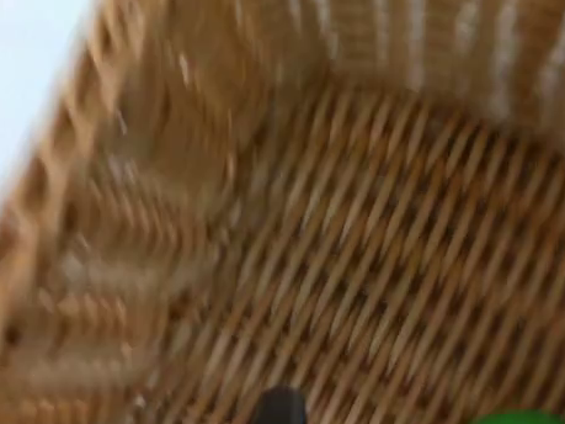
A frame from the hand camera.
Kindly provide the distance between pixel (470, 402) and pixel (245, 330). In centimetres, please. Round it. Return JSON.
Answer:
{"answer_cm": 7}
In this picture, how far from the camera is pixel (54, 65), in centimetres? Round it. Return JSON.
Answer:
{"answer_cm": 26}
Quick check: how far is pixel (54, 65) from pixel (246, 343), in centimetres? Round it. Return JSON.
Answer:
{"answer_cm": 12}
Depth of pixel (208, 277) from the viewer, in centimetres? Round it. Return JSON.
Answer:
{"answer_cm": 22}
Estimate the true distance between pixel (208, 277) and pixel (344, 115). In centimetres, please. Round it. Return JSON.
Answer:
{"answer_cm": 7}
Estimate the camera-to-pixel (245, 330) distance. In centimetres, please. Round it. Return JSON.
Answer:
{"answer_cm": 22}
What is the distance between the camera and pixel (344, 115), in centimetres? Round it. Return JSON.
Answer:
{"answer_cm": 23}
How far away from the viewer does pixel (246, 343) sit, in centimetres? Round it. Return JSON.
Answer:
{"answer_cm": 22}
